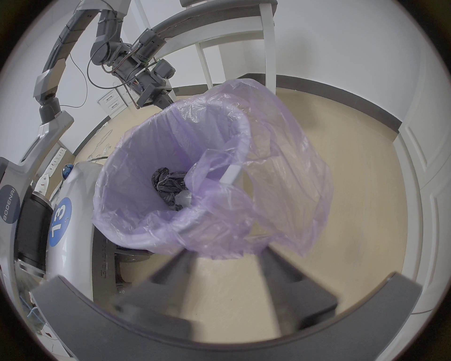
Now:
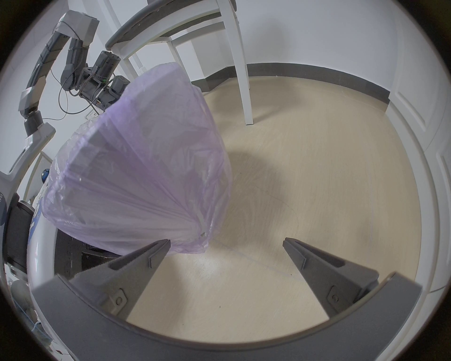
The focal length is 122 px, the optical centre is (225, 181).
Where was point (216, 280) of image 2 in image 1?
[230, 277]
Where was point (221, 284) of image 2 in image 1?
[234, 280]
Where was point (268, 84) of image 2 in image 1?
[287, 98]
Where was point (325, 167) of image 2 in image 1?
[329, 192]
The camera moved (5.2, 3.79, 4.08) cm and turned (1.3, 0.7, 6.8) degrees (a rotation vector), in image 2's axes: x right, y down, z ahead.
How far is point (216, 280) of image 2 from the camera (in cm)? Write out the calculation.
Same point in image 1: (230, 277)
Lens distortion: too large to triangulate
Estimated depth ~ 18.6 cm
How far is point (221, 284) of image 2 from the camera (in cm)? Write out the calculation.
Same point in image 1: (234, 280)
Lens distortion: too large to triangulate
Estimated depth ~ 18.0 cm
